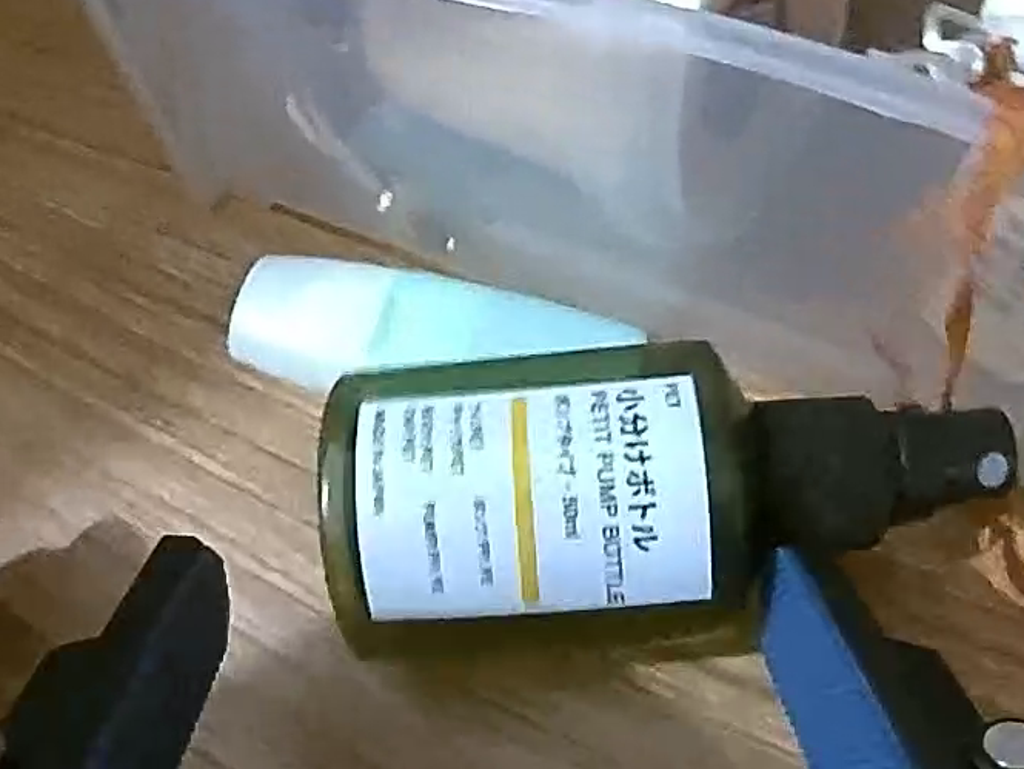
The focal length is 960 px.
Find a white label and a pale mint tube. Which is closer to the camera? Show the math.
White label: pixel (558, 500), depth ≈ 10.8 cm
Pale mint tube: pixel (310, 325), depth ≈ 16.1 cm
Comparison: 10.8 < 16.1
Closer: white label
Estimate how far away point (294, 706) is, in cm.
13.6
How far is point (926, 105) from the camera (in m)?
0.09
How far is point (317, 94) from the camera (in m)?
0.14
